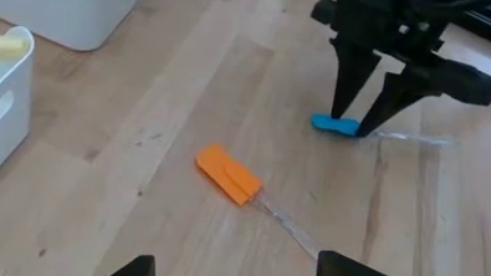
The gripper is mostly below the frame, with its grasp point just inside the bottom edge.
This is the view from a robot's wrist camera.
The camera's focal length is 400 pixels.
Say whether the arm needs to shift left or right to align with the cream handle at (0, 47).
Left
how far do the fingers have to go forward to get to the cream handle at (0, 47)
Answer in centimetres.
16.8 cm
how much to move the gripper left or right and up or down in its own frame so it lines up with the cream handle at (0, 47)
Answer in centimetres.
Left 13.2 cm, up 5.8 cm
